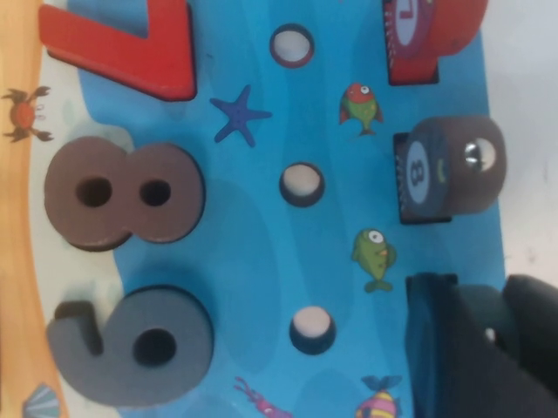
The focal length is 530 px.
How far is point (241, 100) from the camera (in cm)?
14.2
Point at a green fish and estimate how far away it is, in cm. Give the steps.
Position in the image: (375, 254)
Edges: (374, 230), (374, 290)
Apparent span = 290 - 230 = 60 px
Physical span ≈ 1.6 cm
Depth = focal length × physical span / apparent span = 530 × 1.6 / 60 = 14.1 cm
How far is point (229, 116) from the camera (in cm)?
14.2
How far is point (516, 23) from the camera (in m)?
0.154
